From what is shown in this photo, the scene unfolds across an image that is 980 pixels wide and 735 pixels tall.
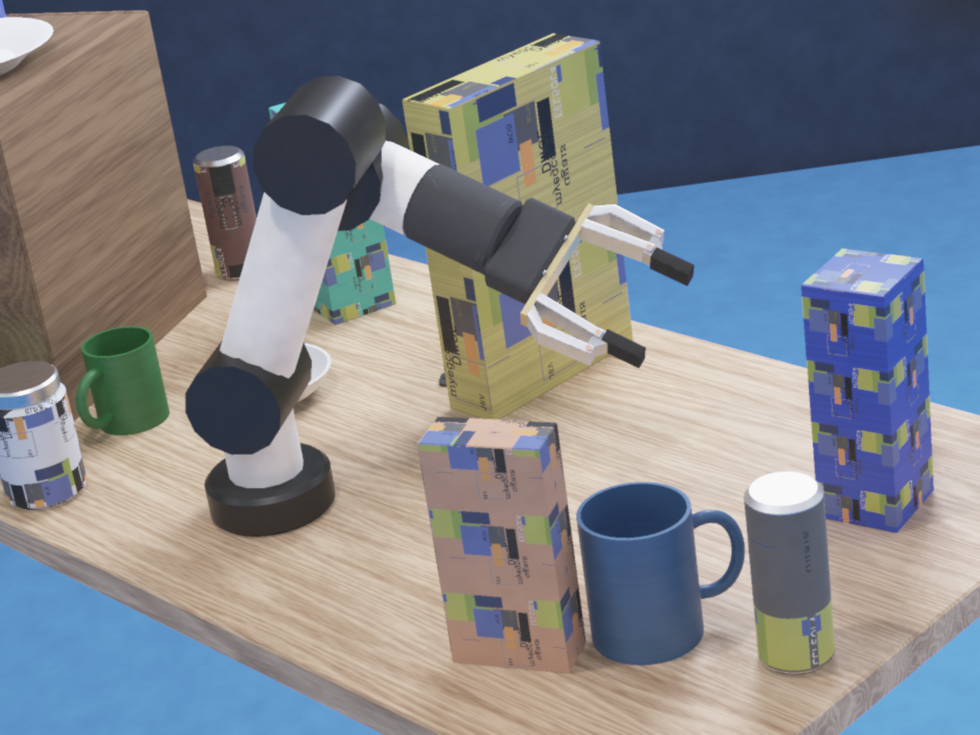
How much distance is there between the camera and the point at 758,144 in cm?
428.4

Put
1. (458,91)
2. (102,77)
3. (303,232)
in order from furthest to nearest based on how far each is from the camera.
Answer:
1. (102,77)
2. (458,91)
3. (303,232)

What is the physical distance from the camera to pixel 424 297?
6.905 feet

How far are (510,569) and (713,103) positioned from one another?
9.527 feet

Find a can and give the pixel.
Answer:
[790,572]

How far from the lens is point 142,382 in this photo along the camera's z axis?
1.90 meters

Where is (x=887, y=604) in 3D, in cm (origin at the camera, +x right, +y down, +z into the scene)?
(28.4, 16.9, 150.1)

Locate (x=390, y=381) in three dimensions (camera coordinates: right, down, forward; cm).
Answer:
(-9.1, 1.3, 194.0)

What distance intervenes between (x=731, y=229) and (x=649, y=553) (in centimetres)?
269.7

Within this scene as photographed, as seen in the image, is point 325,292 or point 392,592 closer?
point 392,592

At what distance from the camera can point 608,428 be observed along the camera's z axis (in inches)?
70.87

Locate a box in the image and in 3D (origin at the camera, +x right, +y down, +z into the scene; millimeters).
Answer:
(503,543), at (10, 120, 1443)

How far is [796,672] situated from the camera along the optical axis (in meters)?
1.43

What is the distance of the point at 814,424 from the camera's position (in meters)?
1.58

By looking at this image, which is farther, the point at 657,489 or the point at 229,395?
the point at 229,395

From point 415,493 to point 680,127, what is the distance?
2.63 m

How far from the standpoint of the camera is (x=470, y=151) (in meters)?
1.74

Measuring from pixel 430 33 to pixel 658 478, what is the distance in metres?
2.57

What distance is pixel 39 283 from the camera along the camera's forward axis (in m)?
1.89
